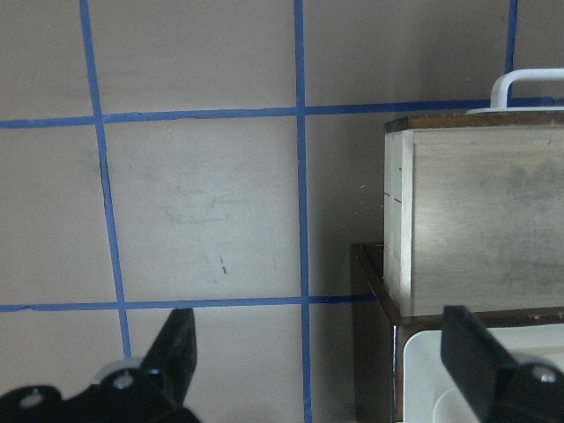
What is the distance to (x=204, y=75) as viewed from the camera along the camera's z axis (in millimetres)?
475

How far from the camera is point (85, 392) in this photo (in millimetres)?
100

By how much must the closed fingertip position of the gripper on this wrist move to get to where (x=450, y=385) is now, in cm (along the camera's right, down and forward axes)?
(10.8, 9.1, 14.5)

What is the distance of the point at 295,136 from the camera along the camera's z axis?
0.488m

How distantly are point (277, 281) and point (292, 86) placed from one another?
23.9 cm

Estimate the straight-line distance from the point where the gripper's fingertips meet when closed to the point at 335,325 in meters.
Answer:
0.397

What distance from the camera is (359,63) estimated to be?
0.471 metres

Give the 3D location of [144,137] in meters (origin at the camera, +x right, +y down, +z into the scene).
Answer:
(-0.172, -0.087, 0.490)

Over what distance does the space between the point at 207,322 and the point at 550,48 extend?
20.73 inches

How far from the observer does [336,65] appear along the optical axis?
18.56 inches

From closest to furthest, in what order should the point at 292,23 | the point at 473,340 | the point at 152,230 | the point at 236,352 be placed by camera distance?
the point at 473,340
the point at 292,23
the point at 152,230
the point at 236,352

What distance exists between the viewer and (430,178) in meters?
0.373

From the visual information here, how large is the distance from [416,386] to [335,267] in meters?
0.223

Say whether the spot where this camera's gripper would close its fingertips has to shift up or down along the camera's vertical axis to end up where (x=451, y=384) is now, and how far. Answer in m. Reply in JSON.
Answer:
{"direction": "down", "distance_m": 0.090}

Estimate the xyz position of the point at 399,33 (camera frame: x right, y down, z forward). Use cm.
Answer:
(12.4, -20.0, 46.4)

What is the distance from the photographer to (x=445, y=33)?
1.521ft

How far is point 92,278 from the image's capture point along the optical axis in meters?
0.527

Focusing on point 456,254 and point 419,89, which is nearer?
point 456,254

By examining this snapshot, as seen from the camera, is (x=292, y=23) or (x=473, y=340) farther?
(x=292, y=23)

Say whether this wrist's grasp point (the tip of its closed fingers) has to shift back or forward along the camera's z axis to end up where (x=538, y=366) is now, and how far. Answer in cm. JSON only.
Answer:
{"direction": "back", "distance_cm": 5.8}

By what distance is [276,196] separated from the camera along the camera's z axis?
503 millimetres

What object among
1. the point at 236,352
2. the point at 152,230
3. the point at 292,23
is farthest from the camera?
the point at 236,352

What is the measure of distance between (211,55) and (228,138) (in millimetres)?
95

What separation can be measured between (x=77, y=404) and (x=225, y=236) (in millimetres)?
417

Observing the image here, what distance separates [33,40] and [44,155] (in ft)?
0.431

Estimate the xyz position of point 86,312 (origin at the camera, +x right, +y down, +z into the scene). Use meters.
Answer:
(-0.264, 0.133, 0.537)

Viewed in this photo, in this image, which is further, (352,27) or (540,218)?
(352,27)
